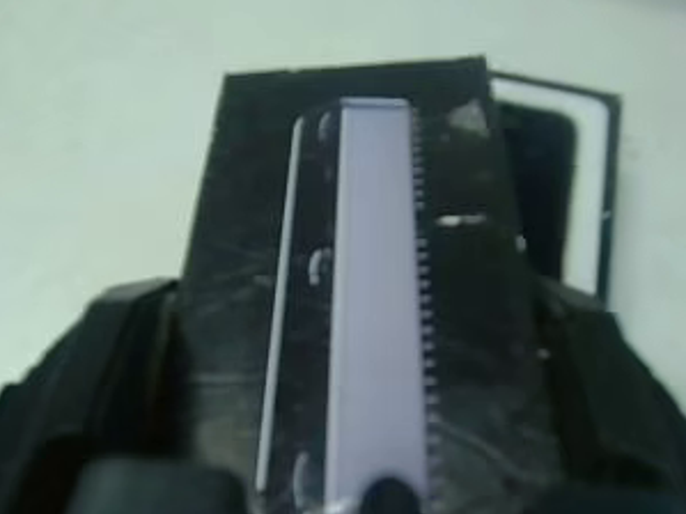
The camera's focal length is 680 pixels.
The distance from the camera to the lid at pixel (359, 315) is 9.3 cm.
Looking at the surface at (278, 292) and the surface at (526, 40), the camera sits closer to the surface at (278, 292).
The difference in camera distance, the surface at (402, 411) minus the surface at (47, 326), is -9.5 cm.
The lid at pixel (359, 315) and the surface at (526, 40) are 19.3 cm apart.
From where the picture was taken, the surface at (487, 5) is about 26.7 cm away.
